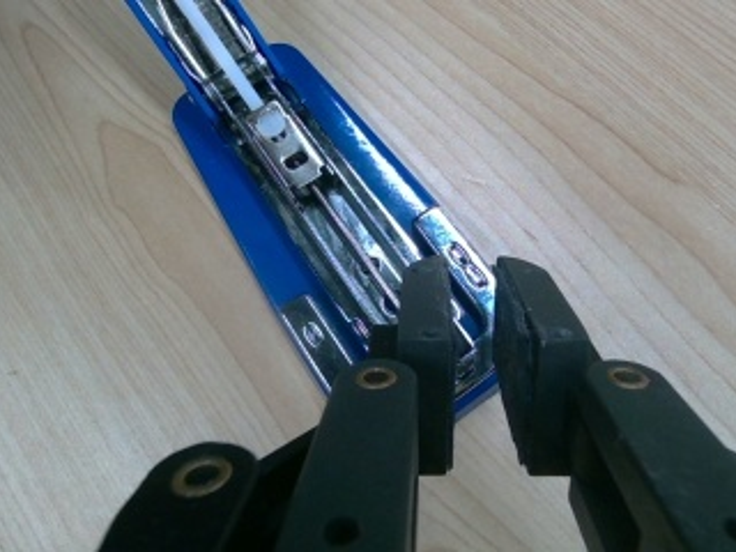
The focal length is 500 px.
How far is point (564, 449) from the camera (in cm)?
7.6
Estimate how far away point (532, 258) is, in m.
0.152
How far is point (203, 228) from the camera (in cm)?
15.9
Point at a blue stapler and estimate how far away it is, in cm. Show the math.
Location: (336, 219)
Endpoints: (238, 240), (388, 150)
Apparent span = √((388 - 238)² + (240 - 150)²) = 175 px
Real span ≈ 5.4 cm
Depth = focal length × real span / apparent span = 500 × 5.4 / 175 = 15.4 cm
